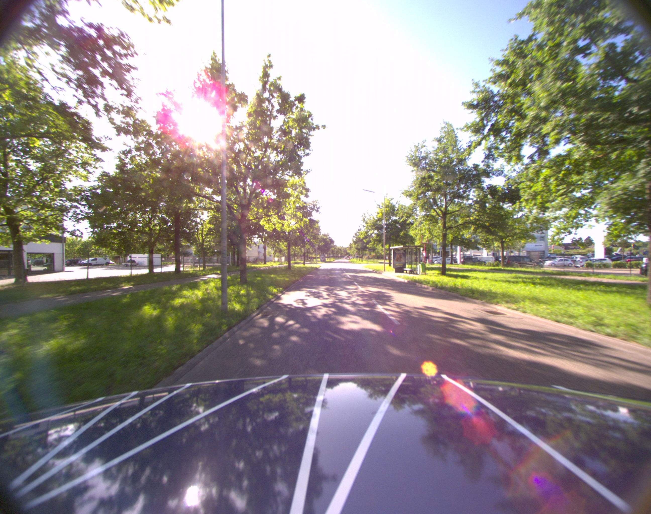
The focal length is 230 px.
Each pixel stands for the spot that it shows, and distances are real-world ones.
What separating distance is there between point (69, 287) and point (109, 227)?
8832 millimetres

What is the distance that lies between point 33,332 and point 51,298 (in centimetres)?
559

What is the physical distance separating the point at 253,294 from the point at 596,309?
10.9 m

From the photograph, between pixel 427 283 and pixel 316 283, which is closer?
pixel 427 283

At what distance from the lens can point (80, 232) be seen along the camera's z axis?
558 inches

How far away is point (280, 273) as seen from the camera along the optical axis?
2087cm

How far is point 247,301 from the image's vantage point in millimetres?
8119

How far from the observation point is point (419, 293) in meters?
10.7

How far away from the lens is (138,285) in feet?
40.2

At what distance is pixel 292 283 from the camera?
14.1m

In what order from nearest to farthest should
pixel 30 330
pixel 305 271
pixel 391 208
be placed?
pixel 30 330, pixel 305 271, pixel 391 208

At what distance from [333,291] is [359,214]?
22.0m

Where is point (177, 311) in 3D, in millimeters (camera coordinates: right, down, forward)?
(-4323, 1516, 6629)

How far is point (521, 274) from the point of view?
16505 mm

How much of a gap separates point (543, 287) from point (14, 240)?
29.3 m

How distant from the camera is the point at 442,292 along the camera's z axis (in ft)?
33.9

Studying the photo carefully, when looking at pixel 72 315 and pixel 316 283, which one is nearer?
pixel 72 315

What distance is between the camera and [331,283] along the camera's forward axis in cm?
1415

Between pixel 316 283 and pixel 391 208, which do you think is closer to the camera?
pixel 316 283

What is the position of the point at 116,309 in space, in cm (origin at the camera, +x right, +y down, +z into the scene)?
(-615, 145, 668)

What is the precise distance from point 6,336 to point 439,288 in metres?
13.7

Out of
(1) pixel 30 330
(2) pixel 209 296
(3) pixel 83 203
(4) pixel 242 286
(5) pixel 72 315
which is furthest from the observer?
(3) pixel 83 203

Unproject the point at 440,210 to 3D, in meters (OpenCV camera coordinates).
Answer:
(7.97, -3.43, 16.07)
